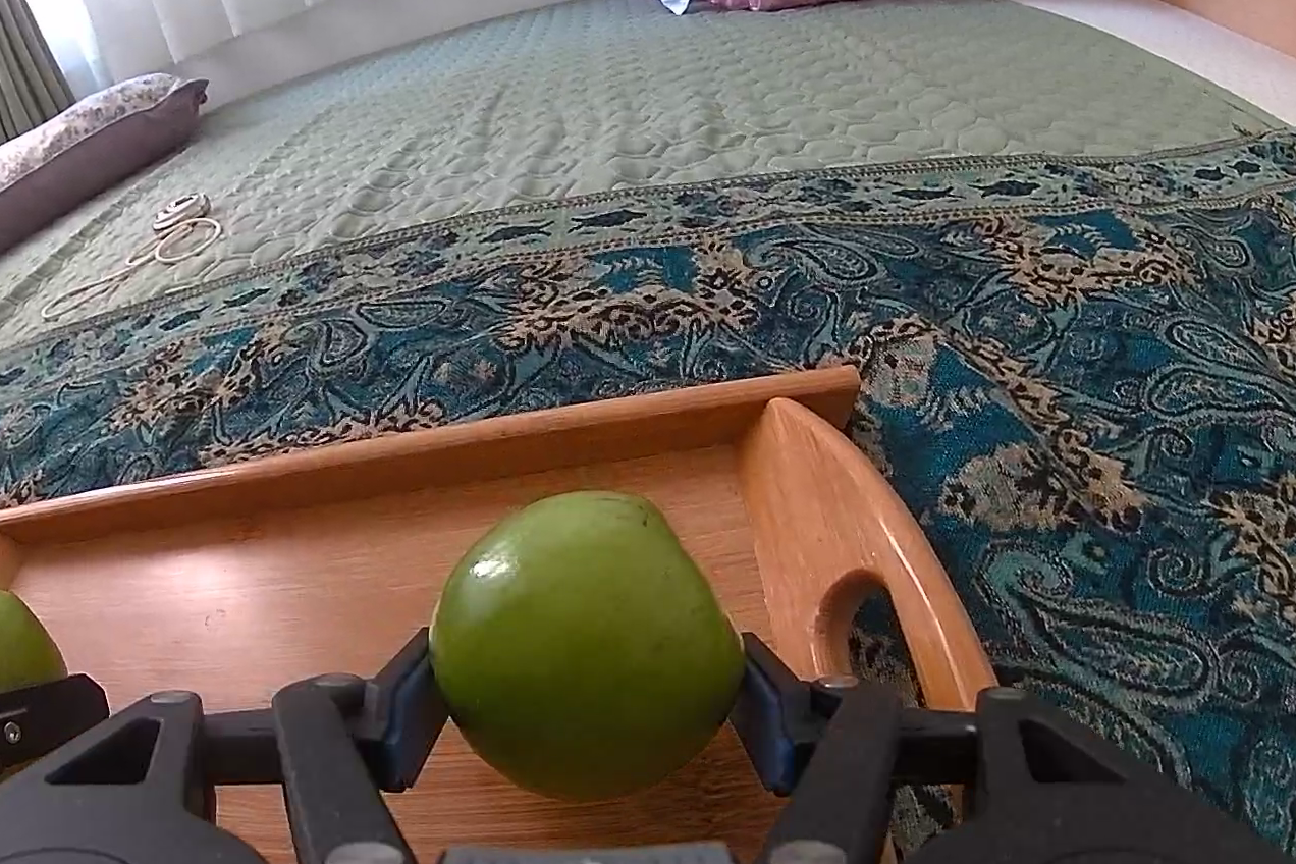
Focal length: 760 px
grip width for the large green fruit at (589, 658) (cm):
5
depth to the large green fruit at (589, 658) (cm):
11
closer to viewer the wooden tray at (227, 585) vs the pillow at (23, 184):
wooden tray
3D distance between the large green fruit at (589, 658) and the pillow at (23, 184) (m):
1.31
